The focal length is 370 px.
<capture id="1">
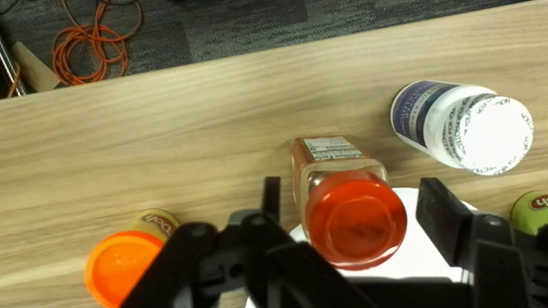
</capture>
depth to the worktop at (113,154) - 254 millimetres
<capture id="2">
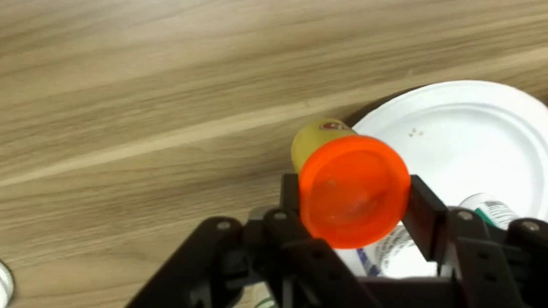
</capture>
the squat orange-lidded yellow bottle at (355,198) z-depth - 157 millimetres
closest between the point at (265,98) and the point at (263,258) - the point at (263,258)
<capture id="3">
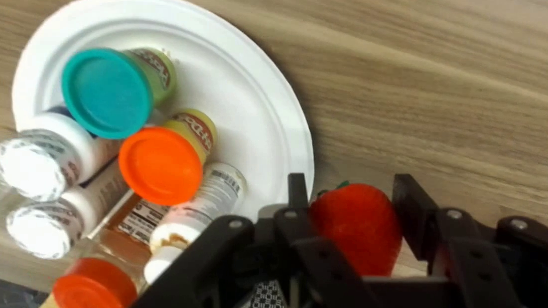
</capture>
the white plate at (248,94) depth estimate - 243 millimetres
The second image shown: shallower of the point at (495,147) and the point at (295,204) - the point at (295,204)
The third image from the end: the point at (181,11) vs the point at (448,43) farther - the point at (181,11)
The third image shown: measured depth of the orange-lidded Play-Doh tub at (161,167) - 219 millimetres
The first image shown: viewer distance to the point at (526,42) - 245 millimetres
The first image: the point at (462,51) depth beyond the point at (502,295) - 165 millimetres
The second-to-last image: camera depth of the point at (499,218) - 269 millimetres
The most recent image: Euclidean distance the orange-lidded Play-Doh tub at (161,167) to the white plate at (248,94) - 73 millimetres
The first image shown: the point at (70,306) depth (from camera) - 282 millimetres
